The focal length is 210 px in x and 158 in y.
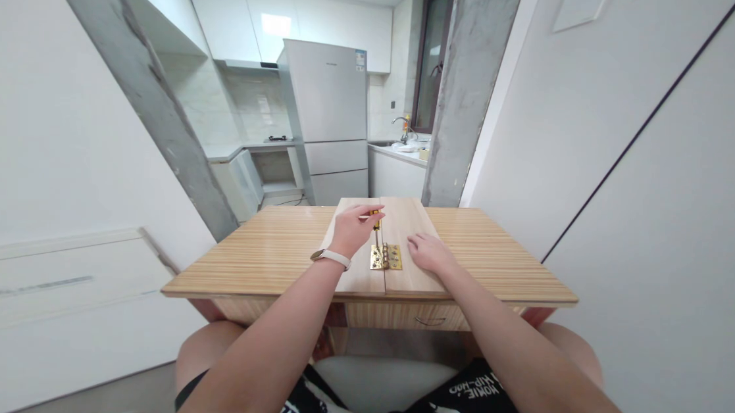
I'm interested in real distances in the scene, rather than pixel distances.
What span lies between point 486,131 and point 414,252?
62.9cm

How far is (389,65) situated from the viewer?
203.3 cm

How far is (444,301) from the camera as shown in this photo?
435 mm

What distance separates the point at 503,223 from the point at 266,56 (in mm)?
2470

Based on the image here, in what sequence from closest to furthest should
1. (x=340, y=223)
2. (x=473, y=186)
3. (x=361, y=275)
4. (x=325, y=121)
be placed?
(x=340, y=223)
(x=361, y=275)
(x=473, y=186)
(x=325, y=121)

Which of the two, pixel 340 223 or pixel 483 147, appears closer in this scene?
pixel 340 223

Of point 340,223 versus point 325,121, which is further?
point 325,121

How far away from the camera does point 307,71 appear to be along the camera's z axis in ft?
4.12

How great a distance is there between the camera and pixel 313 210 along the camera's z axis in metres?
0.87

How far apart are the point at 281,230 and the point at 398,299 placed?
1.545ft

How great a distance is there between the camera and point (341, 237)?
0.39 metres

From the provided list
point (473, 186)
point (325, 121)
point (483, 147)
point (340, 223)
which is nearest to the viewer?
point (340, 223)

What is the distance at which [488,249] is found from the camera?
0.57 metres

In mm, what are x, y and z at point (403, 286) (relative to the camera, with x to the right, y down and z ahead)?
(74, 219, 430)

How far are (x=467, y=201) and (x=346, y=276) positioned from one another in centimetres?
71.1

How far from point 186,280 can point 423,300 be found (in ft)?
1.75

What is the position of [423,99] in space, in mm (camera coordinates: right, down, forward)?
(563, -1426, 2006)

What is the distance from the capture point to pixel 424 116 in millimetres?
2149

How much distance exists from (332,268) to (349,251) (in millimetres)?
50

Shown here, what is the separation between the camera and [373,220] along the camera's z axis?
0.43 m

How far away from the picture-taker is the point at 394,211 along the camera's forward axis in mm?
753

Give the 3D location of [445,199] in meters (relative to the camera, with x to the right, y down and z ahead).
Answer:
(0.380, -0.043, 0.993)
